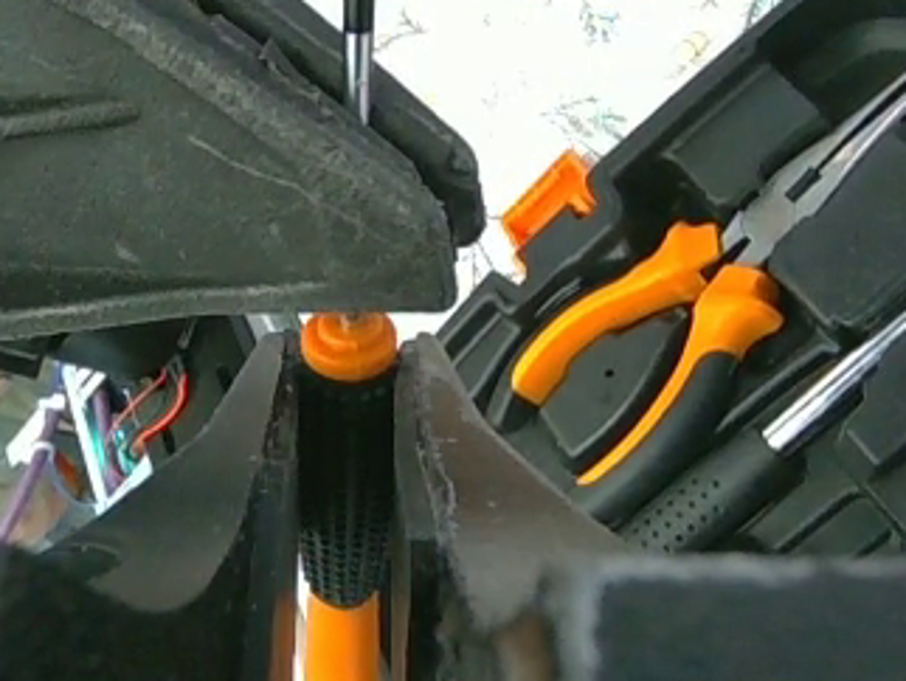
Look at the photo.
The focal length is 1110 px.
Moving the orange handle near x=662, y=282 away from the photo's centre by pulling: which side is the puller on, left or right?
Right.
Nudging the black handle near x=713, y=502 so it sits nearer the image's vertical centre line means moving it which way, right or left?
Left.
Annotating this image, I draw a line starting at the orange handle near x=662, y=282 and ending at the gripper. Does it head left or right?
Left.
